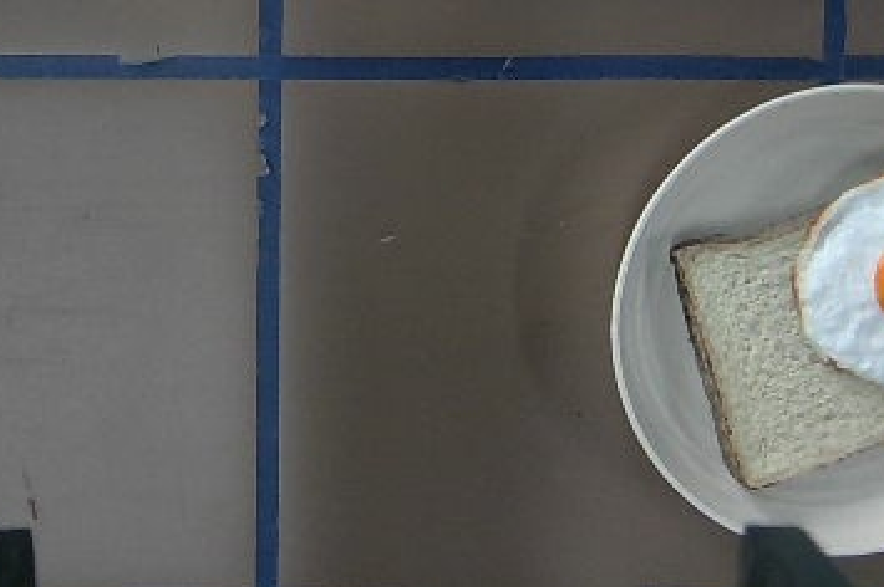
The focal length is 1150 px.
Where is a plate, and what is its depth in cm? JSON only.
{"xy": [770, 165], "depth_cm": 48.7}
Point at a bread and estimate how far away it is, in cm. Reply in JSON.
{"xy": [793, 414], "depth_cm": 48.7}
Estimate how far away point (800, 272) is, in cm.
47.9
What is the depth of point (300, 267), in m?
0.498
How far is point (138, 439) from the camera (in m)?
0.503
